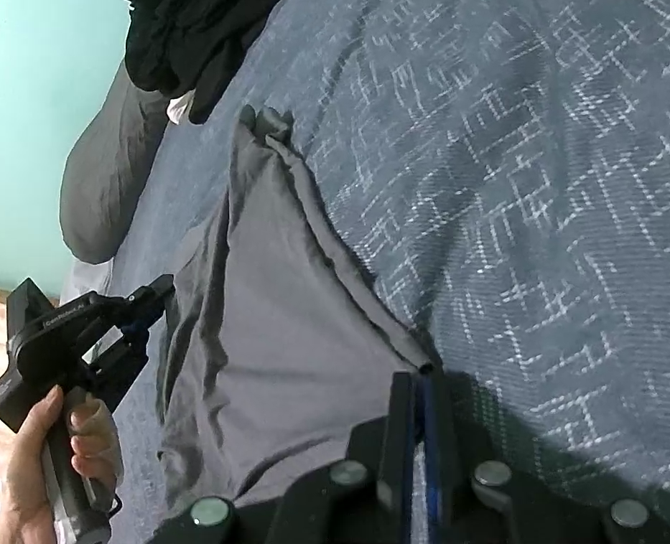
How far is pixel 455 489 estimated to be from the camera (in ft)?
0.243

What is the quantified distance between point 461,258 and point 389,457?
0.066 meters

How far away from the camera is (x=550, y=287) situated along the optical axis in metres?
0.100

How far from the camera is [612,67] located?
3.58 inches

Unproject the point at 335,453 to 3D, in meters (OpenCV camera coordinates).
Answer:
(-0.002, 0.066, 0.151)

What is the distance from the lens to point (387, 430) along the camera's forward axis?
9.6cm

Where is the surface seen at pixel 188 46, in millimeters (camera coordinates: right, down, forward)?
(-237, -337, 586)

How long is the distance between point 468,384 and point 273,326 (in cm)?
11.1

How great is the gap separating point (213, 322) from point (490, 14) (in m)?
0.216

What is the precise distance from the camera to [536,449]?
90mm

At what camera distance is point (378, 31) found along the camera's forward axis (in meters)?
0.207

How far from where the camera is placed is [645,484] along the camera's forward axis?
64 millimetres

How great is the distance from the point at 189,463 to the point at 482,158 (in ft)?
0.807

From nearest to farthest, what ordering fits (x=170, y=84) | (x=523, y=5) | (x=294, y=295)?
1. (x=523, y=5)
2. (x=294, y=295)
3. (x=170, y=84)

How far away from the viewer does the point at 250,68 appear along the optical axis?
45.1 centimetres

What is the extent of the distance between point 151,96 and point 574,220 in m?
0.972

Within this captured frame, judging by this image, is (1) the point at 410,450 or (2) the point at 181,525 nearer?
(2) the point at 181,525

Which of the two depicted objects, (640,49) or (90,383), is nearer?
(640,49)

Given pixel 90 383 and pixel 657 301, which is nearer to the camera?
pixel 657 301

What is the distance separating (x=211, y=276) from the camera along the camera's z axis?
263 millimetres

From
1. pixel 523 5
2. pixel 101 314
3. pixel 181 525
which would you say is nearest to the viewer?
pixel 181 525

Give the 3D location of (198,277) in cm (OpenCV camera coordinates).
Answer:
(-9.4, 0.4, 29.4)

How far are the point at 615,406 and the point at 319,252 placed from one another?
0.133m
